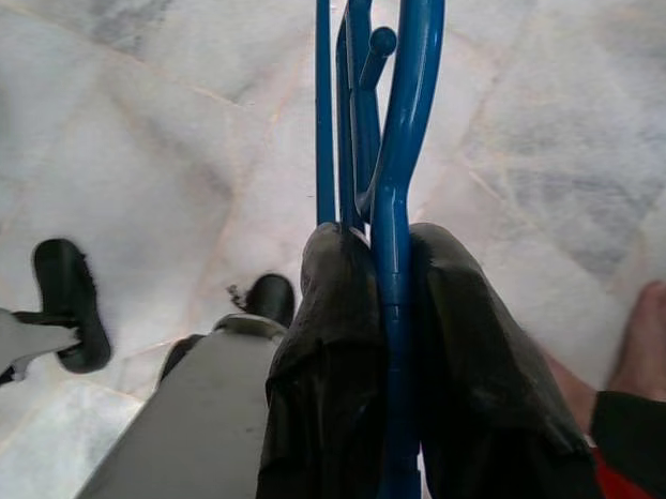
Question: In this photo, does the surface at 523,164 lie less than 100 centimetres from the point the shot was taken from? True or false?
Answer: True

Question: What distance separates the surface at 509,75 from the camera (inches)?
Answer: 25.5 inches

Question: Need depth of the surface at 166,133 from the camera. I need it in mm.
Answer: 621 millimetres

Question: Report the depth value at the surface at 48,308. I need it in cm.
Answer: 58.5 centimetres

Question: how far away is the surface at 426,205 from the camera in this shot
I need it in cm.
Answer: 65.2 centimetres

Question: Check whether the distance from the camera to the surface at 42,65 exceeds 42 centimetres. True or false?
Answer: True

